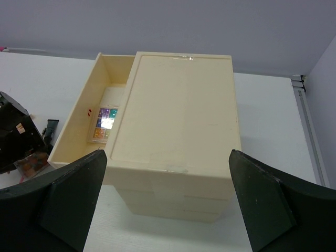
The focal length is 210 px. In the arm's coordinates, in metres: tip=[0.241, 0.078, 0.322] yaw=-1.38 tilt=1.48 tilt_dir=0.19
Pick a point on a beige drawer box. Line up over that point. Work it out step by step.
Beige drawer box: at (178, 105)
Where the gripper would land: (172, 230)
Offset right in the picture: about 0.014 m
Offset up in the picture: about 0.127 m
Picture right, in the arm's axes = (cos(yaw), sin(yaw)) = (cos(-1.38), sin(-1.38)) = (0.190, -0.982)
Picture up, in the arm's axes = (-sin(yaw), cos(yaw)) = (0.982, 0.190)
Move = offset right * picture right + offset up * picture up = 0.014 * (0.190, -0.982) + 0.127 * (0.982, 0.190) = (0.127, 0.010) m
New position = tip + move = (0.241, 0.078) + (0.127, 0.010) = (0.368, 0.088) m
Length of the move = sqrt(0.127^2 + 0.010^2) = 0.127 m
Lined up to begin with (within 0.02 m)? 0.127 >= 0.02, so no
